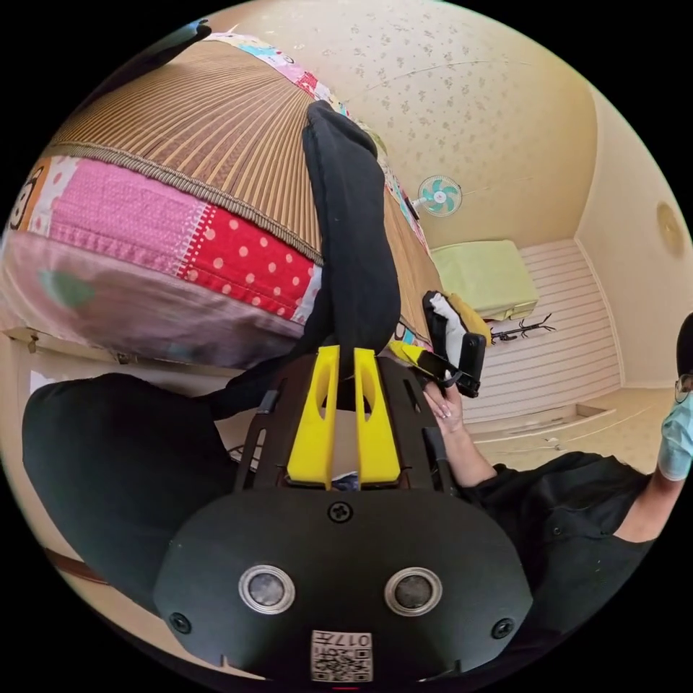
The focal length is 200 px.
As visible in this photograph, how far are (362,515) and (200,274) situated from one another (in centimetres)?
15.1

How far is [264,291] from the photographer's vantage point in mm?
147

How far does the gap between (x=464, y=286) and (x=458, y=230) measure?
577 mm

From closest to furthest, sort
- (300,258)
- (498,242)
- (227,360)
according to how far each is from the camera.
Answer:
(300,258) → (227,360) → (498,242)

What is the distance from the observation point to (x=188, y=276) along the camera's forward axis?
100mm

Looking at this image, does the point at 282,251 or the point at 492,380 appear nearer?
the point at 282,251

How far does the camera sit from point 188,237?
0.286ft

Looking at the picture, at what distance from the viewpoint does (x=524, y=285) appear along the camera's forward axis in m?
1.565

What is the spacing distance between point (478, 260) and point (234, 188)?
2336mm

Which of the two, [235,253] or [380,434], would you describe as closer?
[380,434]

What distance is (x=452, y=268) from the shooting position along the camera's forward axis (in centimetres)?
184.6

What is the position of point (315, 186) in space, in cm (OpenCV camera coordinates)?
(-4.2, -20.4, 19.5)

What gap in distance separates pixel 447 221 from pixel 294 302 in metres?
2.071

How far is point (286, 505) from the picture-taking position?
0.046 meters

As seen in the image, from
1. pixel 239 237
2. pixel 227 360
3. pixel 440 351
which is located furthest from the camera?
pixel 440 351

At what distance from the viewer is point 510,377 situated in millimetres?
1918

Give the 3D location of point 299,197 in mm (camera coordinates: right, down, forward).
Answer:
(-52, -162, 169)

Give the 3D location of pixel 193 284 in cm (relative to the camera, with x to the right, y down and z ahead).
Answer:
(-10.4, -4.7, 10.7)

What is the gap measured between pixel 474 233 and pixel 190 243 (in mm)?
2429

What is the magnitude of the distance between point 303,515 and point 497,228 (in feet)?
8.429

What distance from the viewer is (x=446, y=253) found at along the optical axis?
187.5 centimetres

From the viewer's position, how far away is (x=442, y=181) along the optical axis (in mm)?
1029

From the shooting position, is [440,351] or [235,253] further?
[440,351]
